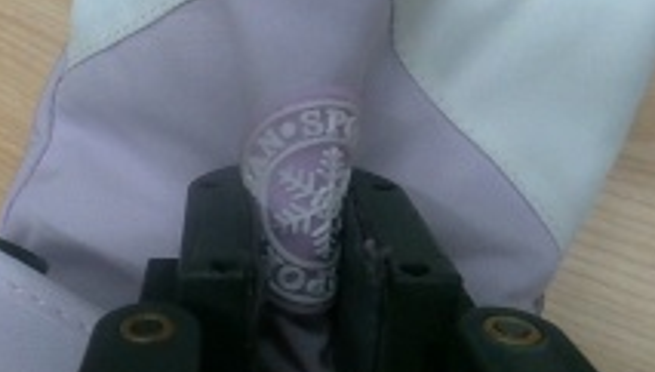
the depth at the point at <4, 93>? around 6.9 in
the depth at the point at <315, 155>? around 3.2 in
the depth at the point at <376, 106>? around 3.6 in
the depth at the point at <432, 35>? around 3.6 in
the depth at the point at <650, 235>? around 6.7 in
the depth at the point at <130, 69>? around 3.9 in
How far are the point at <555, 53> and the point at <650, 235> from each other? around 3.7 in
